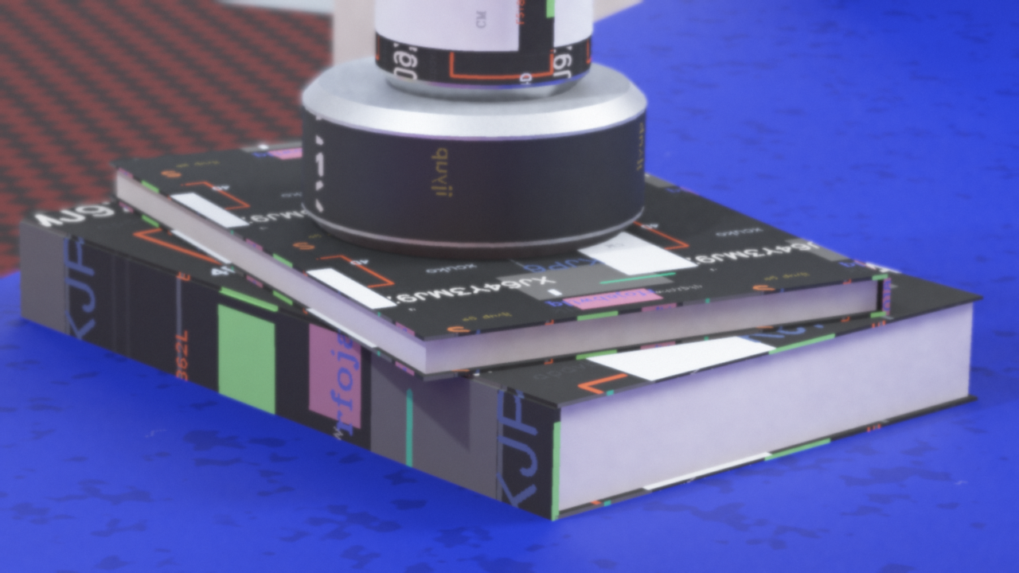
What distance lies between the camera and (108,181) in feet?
15.432

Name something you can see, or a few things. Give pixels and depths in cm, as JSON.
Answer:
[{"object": "book", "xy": [502, 303], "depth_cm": 80.3}]

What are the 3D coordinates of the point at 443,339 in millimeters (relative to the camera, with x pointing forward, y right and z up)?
(781, -15, -12)

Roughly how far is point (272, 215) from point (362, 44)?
1475mm

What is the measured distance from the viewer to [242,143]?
4930 millimetres

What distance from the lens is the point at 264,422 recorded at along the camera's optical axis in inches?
32.87

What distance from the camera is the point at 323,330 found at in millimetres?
821

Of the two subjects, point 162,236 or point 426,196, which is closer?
point 426,196

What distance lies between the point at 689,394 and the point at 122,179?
200 mm

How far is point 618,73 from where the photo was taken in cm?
87.9

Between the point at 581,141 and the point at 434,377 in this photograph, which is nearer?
the point at 434,377

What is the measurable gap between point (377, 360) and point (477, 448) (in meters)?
0.037

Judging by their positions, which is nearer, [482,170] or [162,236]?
[482,170]

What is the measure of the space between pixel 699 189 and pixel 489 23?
23.9 centimetres

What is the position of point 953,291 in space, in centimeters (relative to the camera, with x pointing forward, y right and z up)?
(85.7, 10.8, -0.1)

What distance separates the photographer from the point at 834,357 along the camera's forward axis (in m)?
0.826

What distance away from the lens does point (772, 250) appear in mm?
853

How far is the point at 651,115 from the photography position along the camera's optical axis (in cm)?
115.9
